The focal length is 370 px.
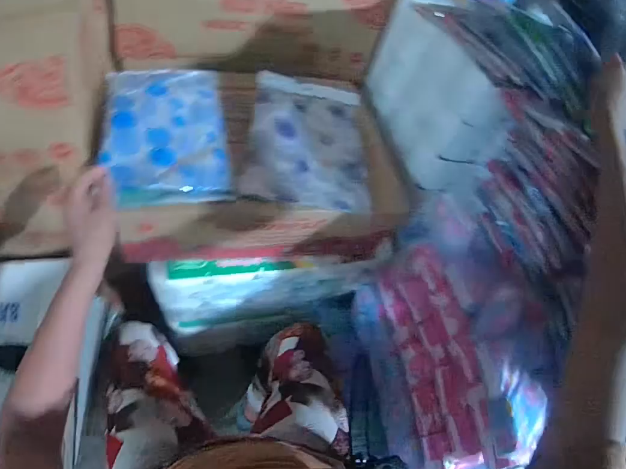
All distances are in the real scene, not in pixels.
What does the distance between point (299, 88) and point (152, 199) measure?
0.410m

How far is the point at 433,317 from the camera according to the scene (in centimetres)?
59.5

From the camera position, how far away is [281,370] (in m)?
0.650

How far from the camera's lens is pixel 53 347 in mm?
289

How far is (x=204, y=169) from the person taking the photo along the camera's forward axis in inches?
20.85

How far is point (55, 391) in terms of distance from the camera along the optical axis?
273mm

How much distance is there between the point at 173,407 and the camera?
1.628ft

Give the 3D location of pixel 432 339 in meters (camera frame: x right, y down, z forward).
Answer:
(0.210, 0.174, 0.589)

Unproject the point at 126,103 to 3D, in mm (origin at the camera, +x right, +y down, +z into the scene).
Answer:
(-300, -223, 528)

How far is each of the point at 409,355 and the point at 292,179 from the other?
372 mm

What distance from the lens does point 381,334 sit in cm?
69.2

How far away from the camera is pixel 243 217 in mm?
548

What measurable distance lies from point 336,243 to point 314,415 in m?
0.307

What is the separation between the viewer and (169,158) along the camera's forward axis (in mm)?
517

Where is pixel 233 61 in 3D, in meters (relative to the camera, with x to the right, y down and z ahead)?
(-0.152, -0.368, 0.709)

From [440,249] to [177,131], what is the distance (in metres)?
0.470
